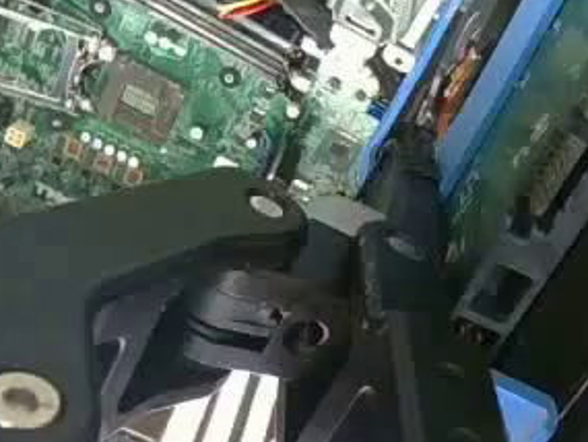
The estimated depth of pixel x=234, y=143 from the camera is 48.6 centimetres.
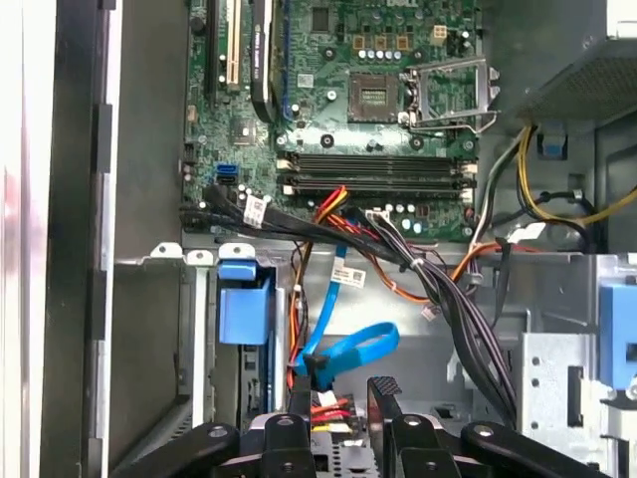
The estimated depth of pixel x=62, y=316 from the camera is 17.2 centimetres.
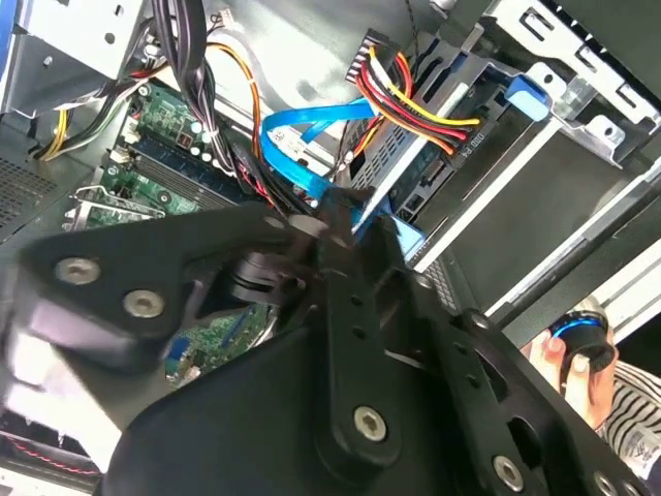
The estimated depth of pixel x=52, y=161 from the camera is 31.2 centimetres.
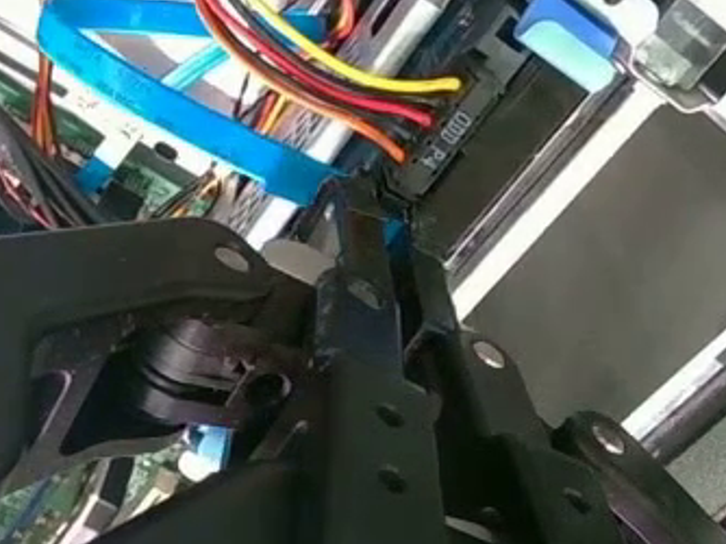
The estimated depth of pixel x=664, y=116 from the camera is 25.6 centimetres.
